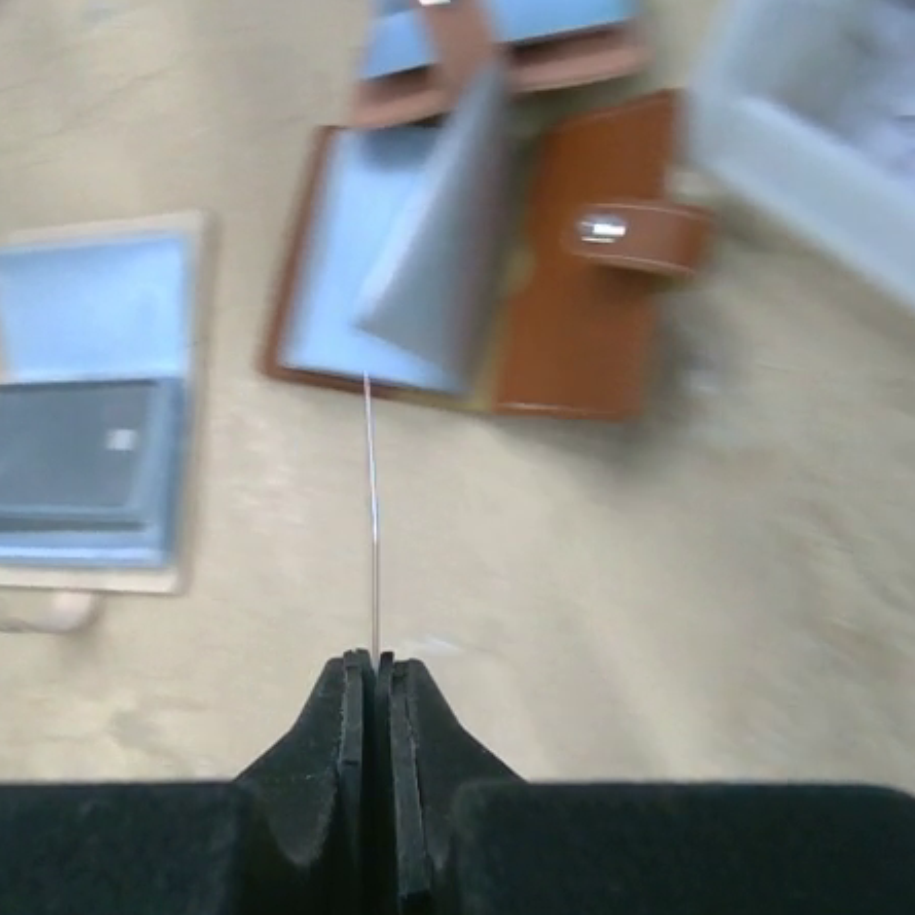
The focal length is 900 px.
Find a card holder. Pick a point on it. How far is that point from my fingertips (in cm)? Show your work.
Where the fingertips would meet: pixel (377, 699), depth ≈ 14.6 cm
Card holder: pixel (451, 21), depth ≈ 27.4 cm
Ahead = object depth - fingertip depth = 27.4 - 14.6 = 12.8 cm
Right of the fingertips ≈ 2.1 cm
Down from the fingertips ≈ -17.7 cm
Total distance = sqrt(ahead^2 + right^2 + down^2) = sqrt(12.8^2 + 2.1^2 + (-17.7)^2) = 21.9 cm
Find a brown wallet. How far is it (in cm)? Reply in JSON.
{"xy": [609, 237], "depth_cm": 26.3}
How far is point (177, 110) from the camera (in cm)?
39.4
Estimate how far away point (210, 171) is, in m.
0.383
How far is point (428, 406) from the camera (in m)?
0.331
